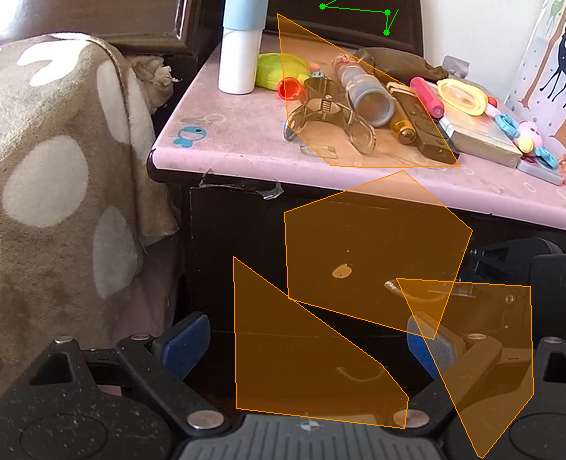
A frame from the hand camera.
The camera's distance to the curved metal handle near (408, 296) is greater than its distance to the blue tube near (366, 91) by 54mm.
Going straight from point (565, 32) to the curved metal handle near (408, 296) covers 460mm.
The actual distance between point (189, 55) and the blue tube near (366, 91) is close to 201mm.
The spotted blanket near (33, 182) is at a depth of 174mm.
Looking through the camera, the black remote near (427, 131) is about 263mm away.
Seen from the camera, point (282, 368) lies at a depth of 450mm.
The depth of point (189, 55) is 335mm.
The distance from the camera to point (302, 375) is 471mm.
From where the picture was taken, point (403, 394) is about 575mm away.
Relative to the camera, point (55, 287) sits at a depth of 181mm.
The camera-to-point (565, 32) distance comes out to 321mm.
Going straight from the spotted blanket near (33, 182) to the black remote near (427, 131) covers 292mm.
